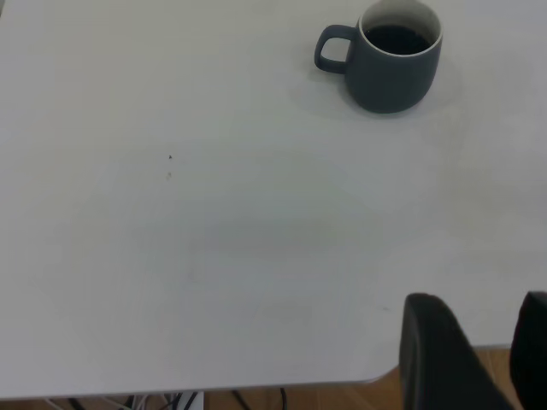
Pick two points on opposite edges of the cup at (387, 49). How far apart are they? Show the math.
True size ≈ 10.6 cm
Opposite edges: (357, 22), (429, 88)
Size in pixels = √((429 − 357)² + (88 − 22)²) = 98 px
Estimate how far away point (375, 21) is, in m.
0.552
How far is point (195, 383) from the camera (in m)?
0.462
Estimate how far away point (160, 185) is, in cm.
55.0
